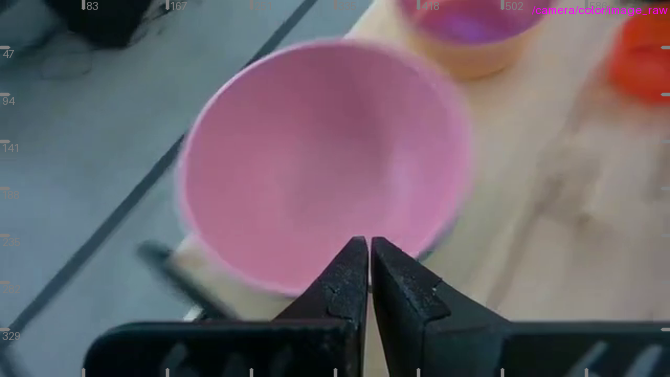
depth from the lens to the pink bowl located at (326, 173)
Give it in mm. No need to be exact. roughly 239 mm
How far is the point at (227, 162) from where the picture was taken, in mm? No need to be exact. roughly 203 mm
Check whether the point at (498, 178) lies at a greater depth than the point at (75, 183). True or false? false
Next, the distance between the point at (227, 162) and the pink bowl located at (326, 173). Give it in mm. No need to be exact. roughly 68 mm
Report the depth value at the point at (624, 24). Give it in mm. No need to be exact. roughly 394 mm
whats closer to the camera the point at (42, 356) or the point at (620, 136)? the point at (620, 136)
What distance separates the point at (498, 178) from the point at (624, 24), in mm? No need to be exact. roughly 235 mm
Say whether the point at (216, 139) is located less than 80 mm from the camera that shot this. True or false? false
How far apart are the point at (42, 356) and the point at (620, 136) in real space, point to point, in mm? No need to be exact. roughly 1941 mm
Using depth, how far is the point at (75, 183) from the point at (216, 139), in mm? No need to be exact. roughly 1924 mm
